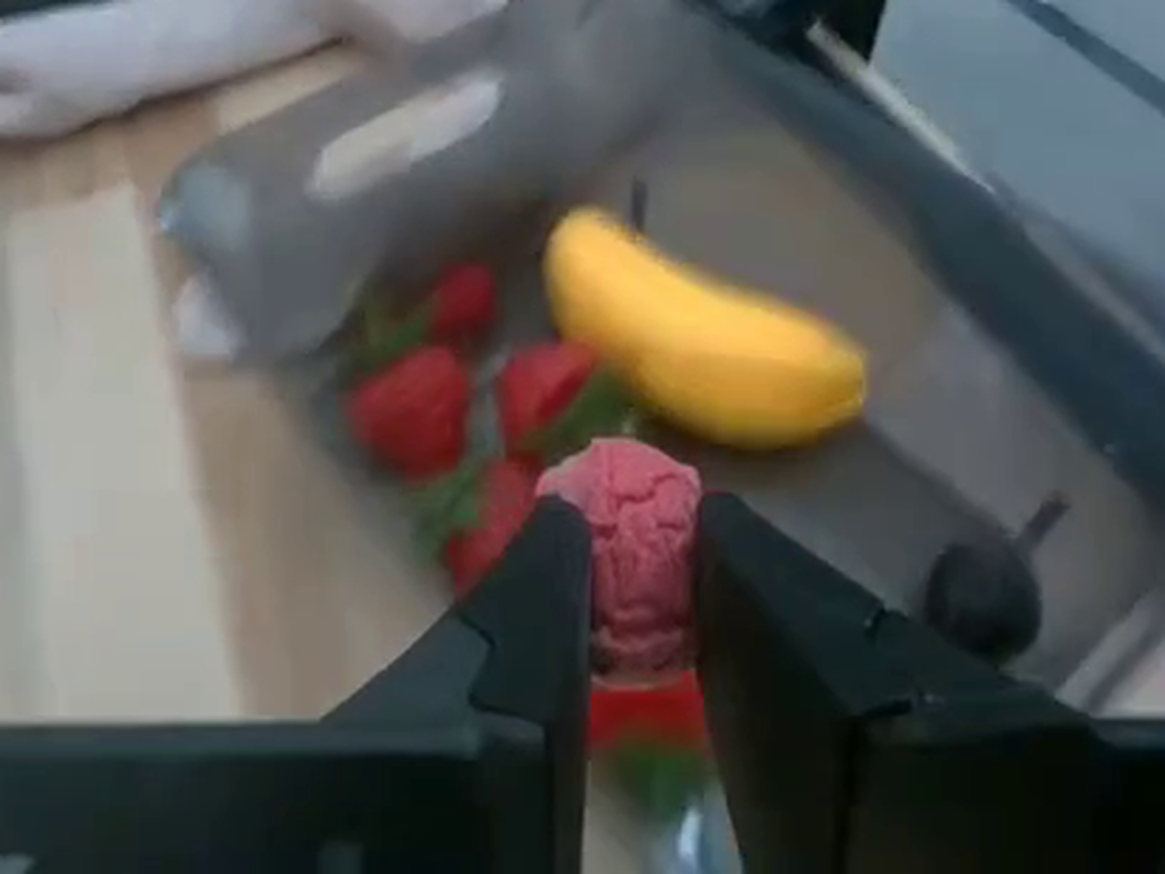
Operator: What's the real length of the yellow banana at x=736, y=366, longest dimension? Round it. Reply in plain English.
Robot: I make the yellow banana at x=736, y=366 about 0.09 m.
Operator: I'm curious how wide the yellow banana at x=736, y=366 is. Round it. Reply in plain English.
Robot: About 0.04 m, judging by the image.
